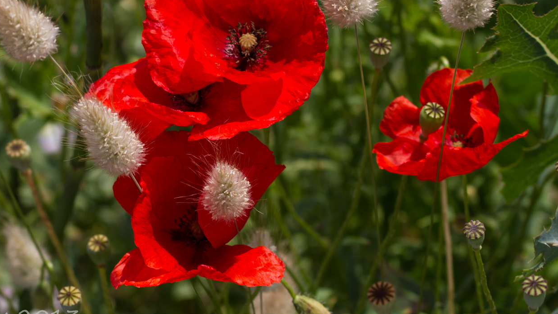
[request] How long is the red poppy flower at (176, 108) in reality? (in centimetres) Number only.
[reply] 6.9
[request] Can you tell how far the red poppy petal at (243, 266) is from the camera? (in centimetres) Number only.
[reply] 28.0
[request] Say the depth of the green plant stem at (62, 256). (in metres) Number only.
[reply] 0.329
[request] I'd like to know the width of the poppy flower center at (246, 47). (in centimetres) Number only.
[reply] 1.7
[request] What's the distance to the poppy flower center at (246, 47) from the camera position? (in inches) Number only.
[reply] 12.3
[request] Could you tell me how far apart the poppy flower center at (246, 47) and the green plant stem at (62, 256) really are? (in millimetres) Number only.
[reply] 109
